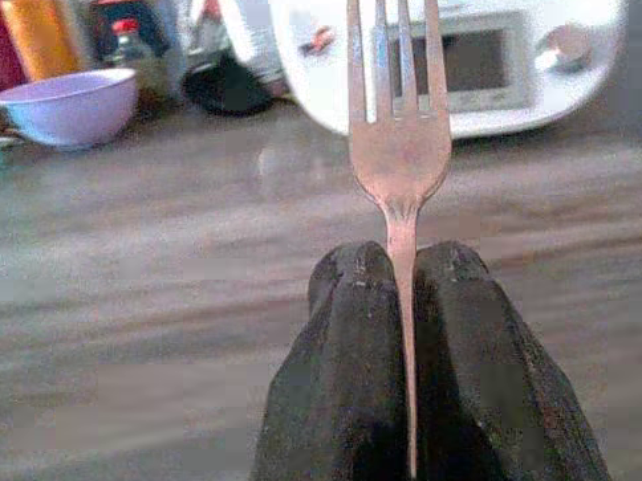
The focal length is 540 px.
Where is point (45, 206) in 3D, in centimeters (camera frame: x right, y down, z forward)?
(-22.3, -2.8, 45.2)

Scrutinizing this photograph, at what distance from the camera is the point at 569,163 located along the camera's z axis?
379 millimetres

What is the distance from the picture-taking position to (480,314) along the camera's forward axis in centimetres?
7.1

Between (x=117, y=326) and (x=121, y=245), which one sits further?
(x=121, y=245)

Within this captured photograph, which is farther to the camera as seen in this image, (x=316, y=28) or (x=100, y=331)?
(x=316, y=28)

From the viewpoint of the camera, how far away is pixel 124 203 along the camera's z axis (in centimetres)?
43.4

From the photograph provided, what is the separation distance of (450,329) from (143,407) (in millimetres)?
186

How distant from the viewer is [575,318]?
0.229m

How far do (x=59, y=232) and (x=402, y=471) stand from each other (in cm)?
39.1

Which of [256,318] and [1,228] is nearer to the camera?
[256,318]

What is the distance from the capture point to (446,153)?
0.116m

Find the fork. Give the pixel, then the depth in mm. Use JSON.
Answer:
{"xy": [393, 139], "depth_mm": 120}

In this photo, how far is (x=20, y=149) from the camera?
62.6 centimetres

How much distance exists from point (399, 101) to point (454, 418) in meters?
0.083

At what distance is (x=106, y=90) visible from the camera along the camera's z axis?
564 millimetres

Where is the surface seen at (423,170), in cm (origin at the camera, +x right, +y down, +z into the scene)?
(2.2, -1.5, 11.5)

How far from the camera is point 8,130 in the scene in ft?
2.068

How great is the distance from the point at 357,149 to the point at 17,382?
210mm
